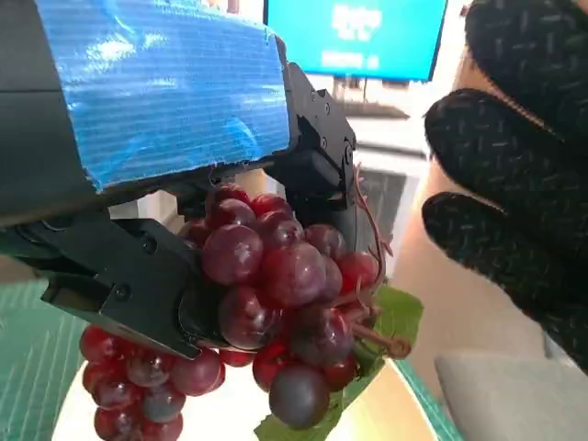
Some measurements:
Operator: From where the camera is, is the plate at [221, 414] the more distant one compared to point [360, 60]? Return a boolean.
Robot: False
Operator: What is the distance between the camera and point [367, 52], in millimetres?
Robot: 1217
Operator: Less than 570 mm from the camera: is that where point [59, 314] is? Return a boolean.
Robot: True
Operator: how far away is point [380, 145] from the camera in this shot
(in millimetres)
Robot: 1270
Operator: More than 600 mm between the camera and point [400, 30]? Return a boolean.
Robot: True
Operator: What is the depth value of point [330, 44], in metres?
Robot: 1.21
